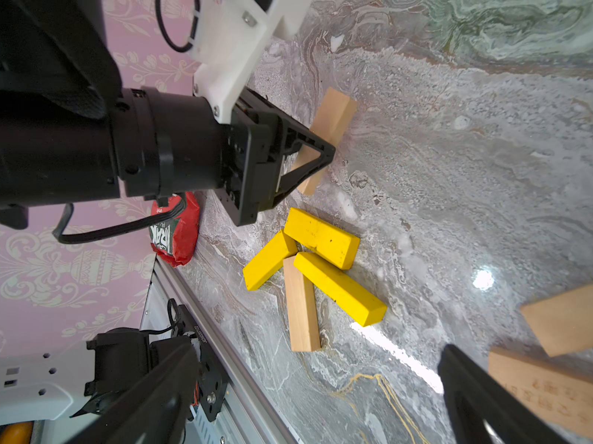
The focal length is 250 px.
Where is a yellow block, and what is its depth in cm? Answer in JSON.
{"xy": [360, 304], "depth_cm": 19.3}
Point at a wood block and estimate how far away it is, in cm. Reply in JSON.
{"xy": [304, 327], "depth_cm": 25.1}
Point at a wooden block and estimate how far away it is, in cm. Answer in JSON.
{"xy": [585, 309], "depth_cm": 12.5}
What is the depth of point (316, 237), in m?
0.252
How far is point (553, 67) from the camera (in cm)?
15.4
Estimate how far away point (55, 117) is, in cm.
11.0
